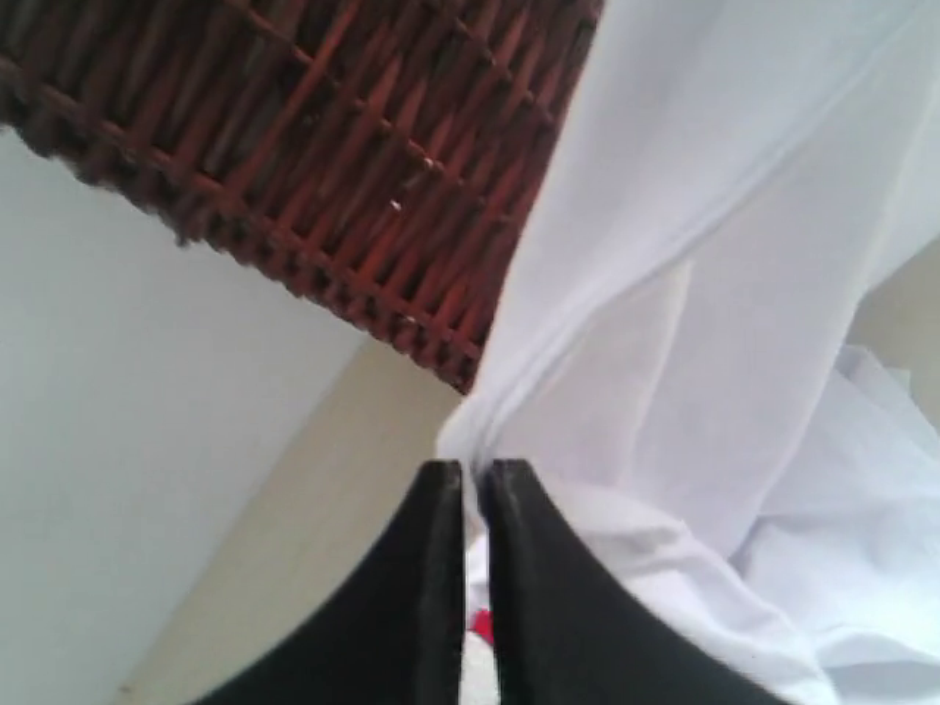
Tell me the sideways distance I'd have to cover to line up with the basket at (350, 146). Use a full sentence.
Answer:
I need to move sideways to line up with the basket, and the move is 0.042 metres to the left.
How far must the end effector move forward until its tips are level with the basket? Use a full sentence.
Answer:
Moving straight along its axis, the tool tip reaches the level of the basket after 0.155 metres.
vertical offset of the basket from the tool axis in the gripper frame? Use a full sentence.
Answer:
The TCP, moving up or down in the tool frame to center on the basket, needs to go 0.040 metres up.
